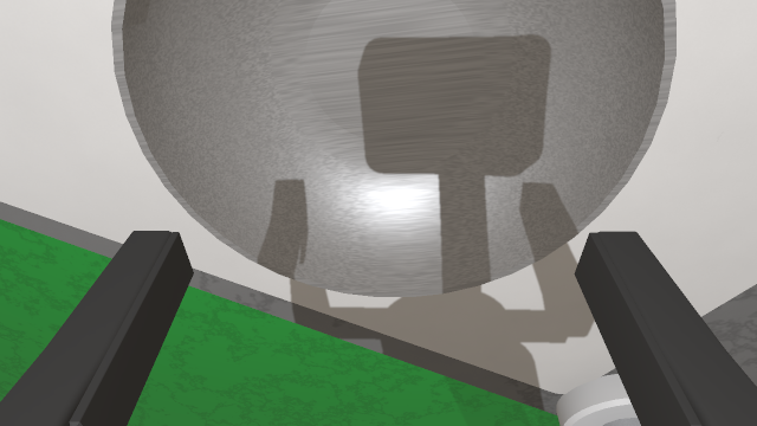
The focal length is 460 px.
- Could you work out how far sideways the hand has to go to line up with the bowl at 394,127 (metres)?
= right 0.005
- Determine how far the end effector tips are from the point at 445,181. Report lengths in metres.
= 0.120
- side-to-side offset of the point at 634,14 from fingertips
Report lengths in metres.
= right 0.073
